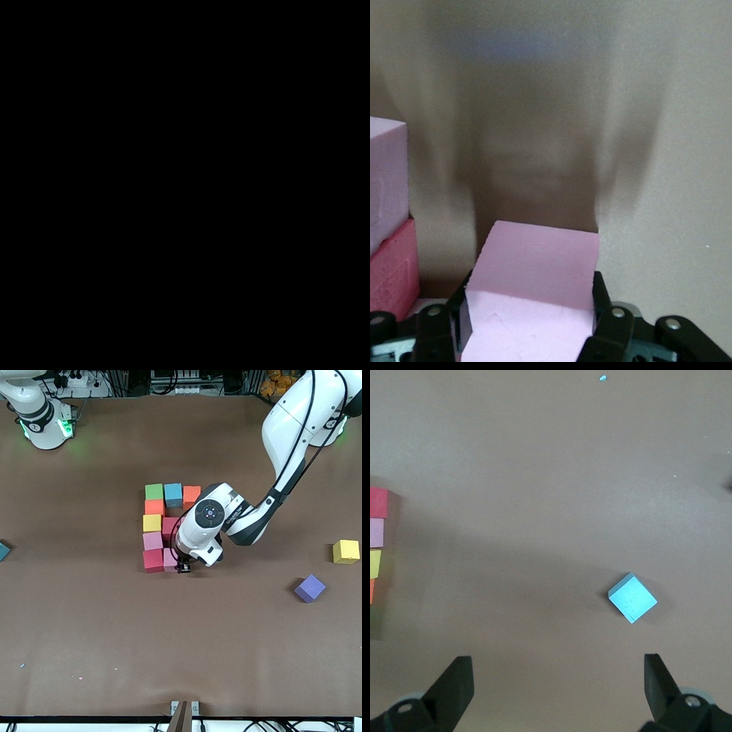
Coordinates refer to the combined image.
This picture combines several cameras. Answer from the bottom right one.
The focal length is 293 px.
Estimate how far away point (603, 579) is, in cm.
56.3
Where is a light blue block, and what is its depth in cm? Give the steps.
Location: (632, 597)
Endpoints: (618, 609), (644, 586)
Size in pixels = sqrt((644 - 618)^2 + (609 - 586)^2) = 35 px
Actual size ≈ 6.0 cm
Distance = focal length * actual size / size in pixels = 293 * 6.0 / 35 = 50.2 cm
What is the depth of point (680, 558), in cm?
54.6
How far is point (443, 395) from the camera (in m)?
0.560
